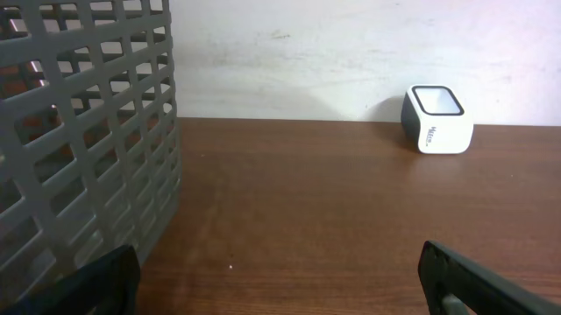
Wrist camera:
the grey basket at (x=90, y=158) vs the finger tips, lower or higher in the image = higher
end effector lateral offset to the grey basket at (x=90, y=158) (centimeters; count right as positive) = -12.0
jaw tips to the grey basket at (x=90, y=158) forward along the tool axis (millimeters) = 90
